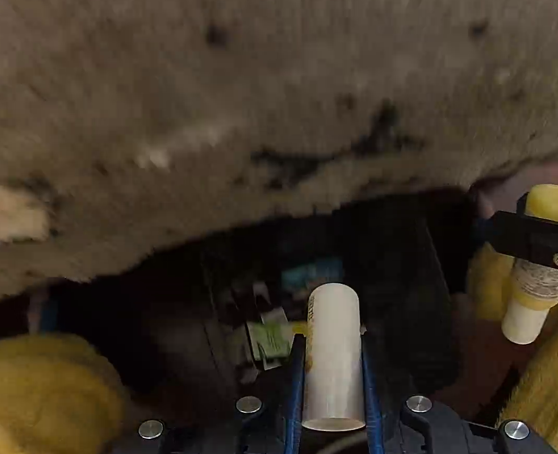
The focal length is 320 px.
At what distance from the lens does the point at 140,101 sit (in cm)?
9.4

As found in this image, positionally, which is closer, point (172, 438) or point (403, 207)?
point (172, 438)

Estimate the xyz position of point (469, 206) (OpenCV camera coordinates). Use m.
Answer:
(0.303, -0.040, 0.455)

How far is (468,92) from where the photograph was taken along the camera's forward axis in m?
0.127

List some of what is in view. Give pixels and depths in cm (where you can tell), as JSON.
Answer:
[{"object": "white tube", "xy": [333, 354], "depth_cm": 9.5}, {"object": "yellow bottle", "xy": [541, 281], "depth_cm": 10.2}, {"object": "dark bin", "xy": [387, 260]}, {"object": "grey fuzzy blanket", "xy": [230, 82], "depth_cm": 10.0}]

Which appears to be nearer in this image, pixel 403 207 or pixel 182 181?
pixel 182 181

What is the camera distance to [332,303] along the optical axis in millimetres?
109

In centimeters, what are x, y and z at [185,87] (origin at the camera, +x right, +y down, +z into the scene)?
(-3.2, -4.6, 9.6)

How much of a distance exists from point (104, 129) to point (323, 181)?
12.1 centimetres

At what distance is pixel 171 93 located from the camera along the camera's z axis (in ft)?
0.316

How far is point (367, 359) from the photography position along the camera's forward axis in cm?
9.3

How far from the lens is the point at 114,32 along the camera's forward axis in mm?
69

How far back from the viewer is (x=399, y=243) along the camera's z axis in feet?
0.930

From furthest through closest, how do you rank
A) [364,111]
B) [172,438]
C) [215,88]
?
[364,111], [215,88], [172,438]

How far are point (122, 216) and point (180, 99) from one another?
0.243 ft

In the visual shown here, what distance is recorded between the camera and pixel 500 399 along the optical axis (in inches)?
10.65

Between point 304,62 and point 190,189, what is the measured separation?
0.080 metres
